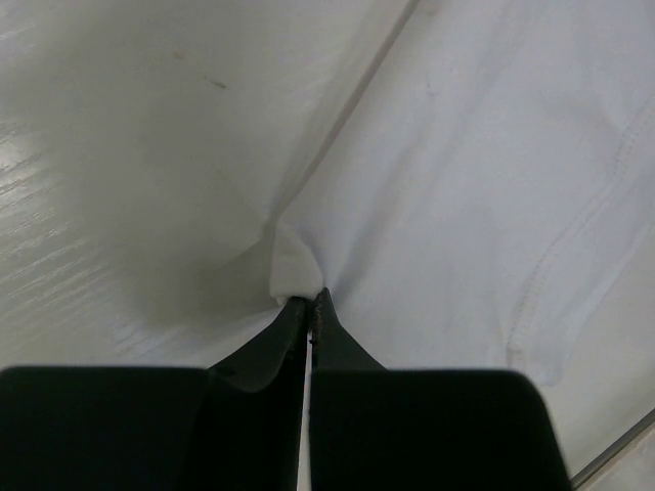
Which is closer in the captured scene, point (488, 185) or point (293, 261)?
point (293, 261)

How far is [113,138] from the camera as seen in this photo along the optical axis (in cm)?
10.8

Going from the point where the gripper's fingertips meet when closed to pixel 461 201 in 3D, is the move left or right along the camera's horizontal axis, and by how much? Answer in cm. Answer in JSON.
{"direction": "right", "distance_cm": 6.3}

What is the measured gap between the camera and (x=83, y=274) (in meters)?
0.118

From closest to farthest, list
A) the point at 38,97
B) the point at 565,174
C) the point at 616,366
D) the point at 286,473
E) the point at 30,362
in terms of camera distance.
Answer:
the point at 286,473, the point at 38,97, the point at 30,362, the point at 565,174, the point at 616,366

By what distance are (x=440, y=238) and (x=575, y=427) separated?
0.807 feet

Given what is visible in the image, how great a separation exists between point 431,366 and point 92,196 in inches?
6.88

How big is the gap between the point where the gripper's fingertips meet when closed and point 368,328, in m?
0.042

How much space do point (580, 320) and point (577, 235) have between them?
0.212ft

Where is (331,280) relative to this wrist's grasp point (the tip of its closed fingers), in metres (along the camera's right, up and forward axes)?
(0.007, 0.005, 0.006)

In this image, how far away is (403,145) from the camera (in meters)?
0.145

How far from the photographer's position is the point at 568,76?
0.168 m

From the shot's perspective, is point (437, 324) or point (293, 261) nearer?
point (293, 261)

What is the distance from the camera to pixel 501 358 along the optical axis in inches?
9.09

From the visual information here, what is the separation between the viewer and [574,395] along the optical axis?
0.288 metres

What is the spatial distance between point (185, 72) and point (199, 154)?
0.074ft

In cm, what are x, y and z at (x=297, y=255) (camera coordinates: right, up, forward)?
(-1.1, -0.2, 14.3)

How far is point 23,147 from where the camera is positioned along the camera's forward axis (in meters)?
0.100

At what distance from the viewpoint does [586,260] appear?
226mm

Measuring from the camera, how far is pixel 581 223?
0.700 ft

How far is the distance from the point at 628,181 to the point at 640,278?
0.080 metres

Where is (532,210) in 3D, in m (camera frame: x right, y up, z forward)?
(0.100, 0.019, 0.194)

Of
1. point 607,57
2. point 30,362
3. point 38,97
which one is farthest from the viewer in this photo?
point 607,57

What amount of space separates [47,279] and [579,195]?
0.760ft

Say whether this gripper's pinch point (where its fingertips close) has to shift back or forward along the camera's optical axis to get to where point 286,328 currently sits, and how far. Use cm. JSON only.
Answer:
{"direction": "back", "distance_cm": 4.7}

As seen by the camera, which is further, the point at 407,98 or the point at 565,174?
the point at 565,174

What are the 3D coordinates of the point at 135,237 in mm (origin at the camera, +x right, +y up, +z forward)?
(-58, 3, 120)
